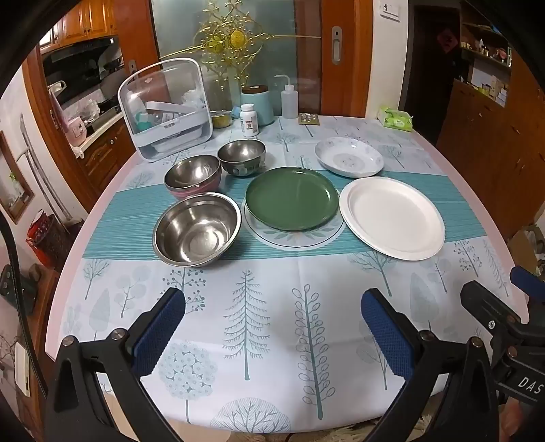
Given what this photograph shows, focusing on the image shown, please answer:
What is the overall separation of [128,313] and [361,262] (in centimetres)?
39.1

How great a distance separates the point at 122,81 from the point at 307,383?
254.5 centimetres

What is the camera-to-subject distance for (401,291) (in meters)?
0.270

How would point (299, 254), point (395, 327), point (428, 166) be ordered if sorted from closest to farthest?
point (395, 327) → point (299, 254) → point (428, 166)

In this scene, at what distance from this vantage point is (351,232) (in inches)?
13.81

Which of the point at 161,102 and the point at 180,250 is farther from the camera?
the point at 161,102

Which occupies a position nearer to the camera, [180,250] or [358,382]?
[358,382]

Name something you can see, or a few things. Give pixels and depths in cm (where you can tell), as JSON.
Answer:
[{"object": "large steel bowl", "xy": [197, 229], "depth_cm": 36.3}, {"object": "pill bottle", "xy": [249, 120], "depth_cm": 55.8}, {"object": "clear storage box", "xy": [166, 108]}, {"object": "leaf-patterned plate", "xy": [297, 238], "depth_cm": 34.9}, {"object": "squeeze bottle", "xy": [290, 98], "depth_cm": 63.2}, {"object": "floral dish", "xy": [349, 156], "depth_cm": 49.8}]

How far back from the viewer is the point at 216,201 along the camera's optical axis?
358mm

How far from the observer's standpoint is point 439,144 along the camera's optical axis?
1564 millimetres

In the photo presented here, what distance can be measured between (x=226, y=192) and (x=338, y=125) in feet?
1.597

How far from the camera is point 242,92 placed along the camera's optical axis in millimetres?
572

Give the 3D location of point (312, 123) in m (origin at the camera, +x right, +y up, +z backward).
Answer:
(0.142, 0.370, -0.647)

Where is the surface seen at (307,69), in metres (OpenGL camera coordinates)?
(0.135, 0.607, -0.608)

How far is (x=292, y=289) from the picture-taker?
29.2 centimetres

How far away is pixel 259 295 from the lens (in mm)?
288

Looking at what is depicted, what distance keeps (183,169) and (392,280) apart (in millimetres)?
455

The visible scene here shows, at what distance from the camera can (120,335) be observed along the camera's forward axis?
2.46 inches
